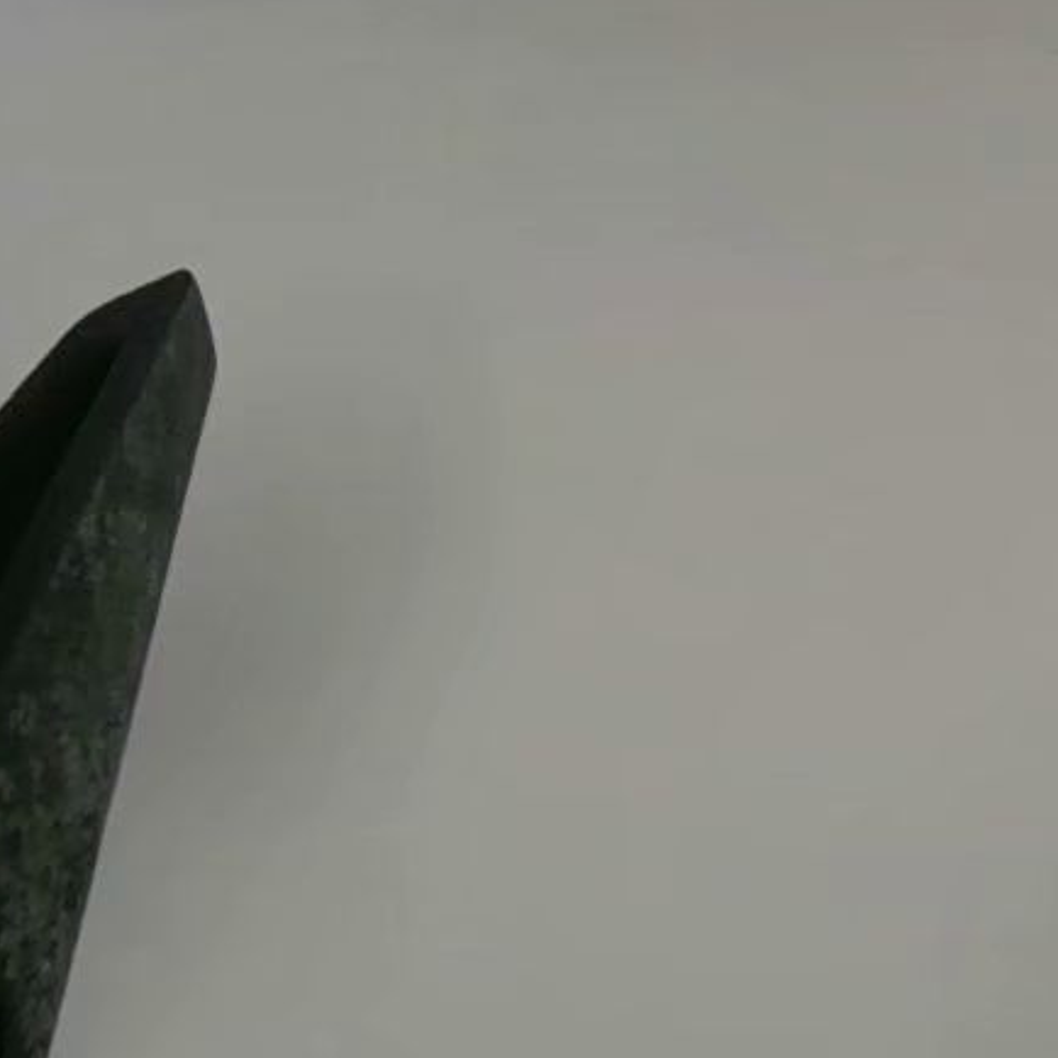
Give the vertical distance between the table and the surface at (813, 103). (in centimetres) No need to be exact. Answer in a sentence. Its height is 0 centimeters.
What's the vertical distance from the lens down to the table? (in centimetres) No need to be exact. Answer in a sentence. The camera is at 32 centimeters.
